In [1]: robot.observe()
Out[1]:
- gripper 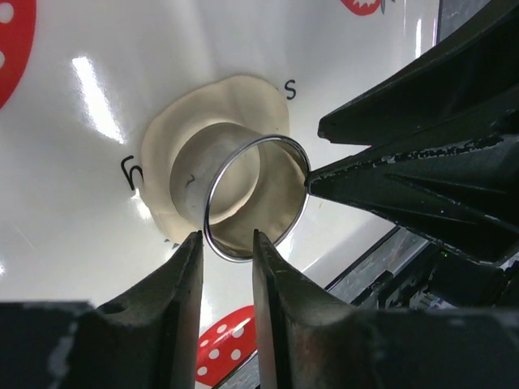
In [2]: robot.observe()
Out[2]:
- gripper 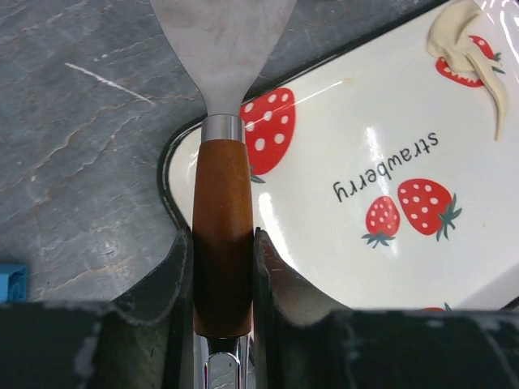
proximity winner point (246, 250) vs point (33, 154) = Point (246, 250)
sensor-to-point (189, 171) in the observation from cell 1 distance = 16 cm
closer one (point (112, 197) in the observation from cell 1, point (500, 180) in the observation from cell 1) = Point (500, 180) in the observation from cell 1
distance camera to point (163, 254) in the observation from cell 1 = 18 cm
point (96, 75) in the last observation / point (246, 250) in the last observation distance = 20 cm
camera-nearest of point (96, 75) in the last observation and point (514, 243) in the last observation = Point (96, 75) in the last observation
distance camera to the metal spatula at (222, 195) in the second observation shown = 13 cm
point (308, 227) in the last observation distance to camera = 29 cm
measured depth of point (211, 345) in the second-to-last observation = 23 cm
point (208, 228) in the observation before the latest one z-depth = 15 cm
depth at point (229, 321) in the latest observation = 13 cm
